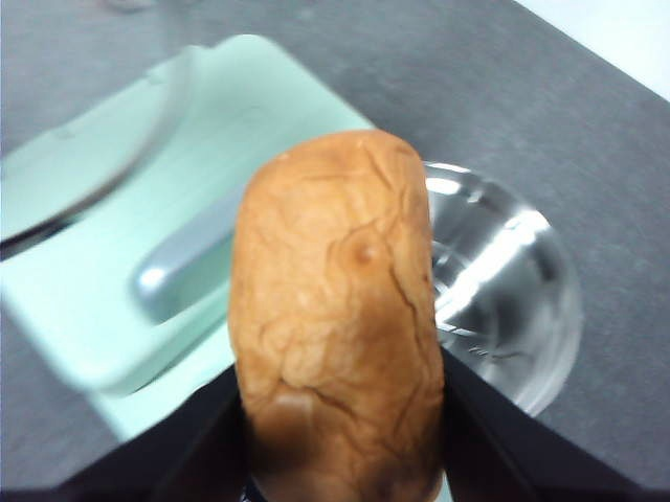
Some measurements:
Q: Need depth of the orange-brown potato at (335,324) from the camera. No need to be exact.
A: 9 centimetres
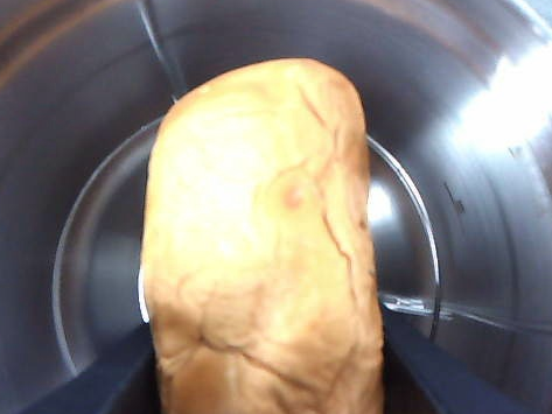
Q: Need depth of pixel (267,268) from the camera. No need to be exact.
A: 9 centimetres
